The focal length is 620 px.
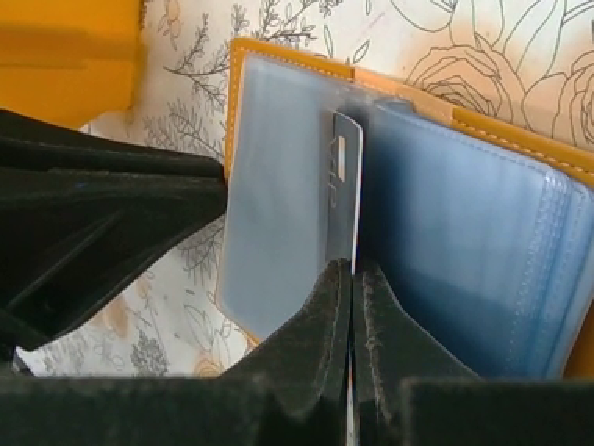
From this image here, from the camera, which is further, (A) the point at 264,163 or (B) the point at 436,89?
(A) the point at 264,163

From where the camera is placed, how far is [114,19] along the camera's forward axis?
26.9 centimetres

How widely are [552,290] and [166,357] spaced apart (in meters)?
0.227

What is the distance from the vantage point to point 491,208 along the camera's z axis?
116mm

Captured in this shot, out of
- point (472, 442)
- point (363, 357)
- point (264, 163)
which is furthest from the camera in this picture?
point (264, 163)

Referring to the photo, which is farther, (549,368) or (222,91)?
(222,91)

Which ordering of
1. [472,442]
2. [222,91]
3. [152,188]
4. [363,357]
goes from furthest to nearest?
[222,91] → [152,188] → [363,357] → [472,442]

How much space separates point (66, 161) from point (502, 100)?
144 mm

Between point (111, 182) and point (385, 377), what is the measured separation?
14.6cm

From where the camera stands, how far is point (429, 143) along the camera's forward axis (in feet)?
0.419

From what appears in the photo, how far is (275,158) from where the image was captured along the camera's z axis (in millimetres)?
183

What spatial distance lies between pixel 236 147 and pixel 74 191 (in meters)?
0.051

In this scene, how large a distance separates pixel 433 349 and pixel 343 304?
1.02 inches

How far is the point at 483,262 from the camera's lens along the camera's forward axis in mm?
118

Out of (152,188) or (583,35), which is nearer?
(583,35)

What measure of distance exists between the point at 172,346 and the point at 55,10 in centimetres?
15.3

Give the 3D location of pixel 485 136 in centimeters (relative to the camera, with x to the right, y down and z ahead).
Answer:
(4.1, -1.9, 13.1)

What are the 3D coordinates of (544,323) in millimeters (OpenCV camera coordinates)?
(46, 18, 110)

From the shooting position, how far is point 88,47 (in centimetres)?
26.4

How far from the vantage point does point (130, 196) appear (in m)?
0.204

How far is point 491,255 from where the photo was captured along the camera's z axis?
11.7cm

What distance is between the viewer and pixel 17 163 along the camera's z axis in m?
0.206

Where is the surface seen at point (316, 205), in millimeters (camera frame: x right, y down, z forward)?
(6, -5, 170)
